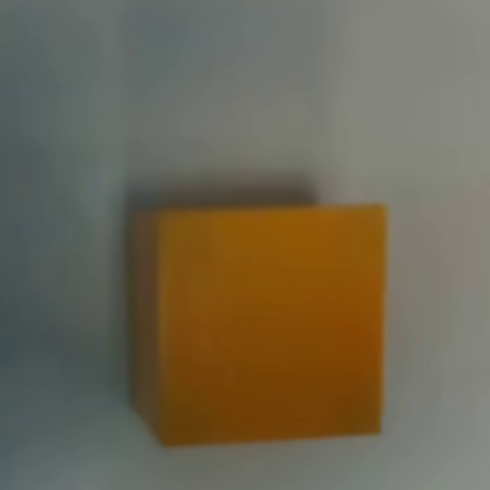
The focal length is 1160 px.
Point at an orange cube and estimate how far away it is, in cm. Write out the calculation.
Location: (265, 324)
Edges: (258, 205), (258, 441)
Size in the image = 441 - 205 = 236 px
True size: about 4.7 cm
Depth = focal length * true size / size in the image = 1160 * 4.7 / 236 = 23.1 cm
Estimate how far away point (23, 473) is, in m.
0.269
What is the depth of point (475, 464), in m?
0.283
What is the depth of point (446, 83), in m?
0.276
